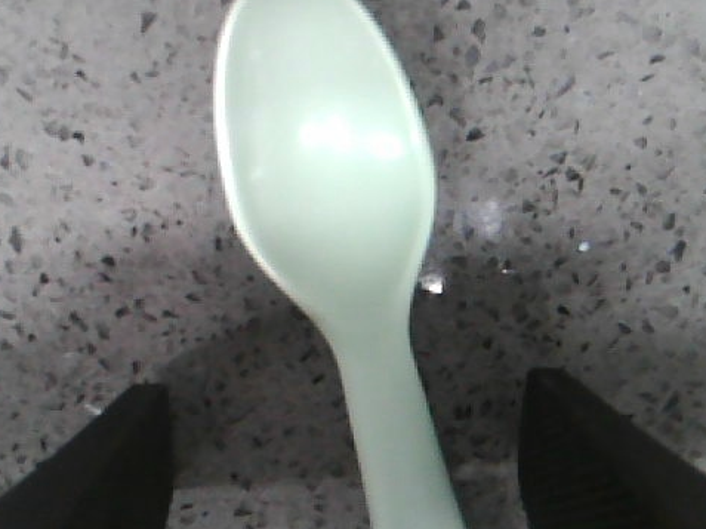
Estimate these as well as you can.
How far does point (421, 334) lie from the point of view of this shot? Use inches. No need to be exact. That's 5 in.
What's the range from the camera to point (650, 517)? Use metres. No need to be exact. I'd estimate 0.08 m.
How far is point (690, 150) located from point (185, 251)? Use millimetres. Roughly 94 mm in a straight line.
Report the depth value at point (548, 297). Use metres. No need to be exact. About 0.14 m from the camera.
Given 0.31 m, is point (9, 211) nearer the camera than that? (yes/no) Yes.
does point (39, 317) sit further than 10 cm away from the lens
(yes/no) Yes.
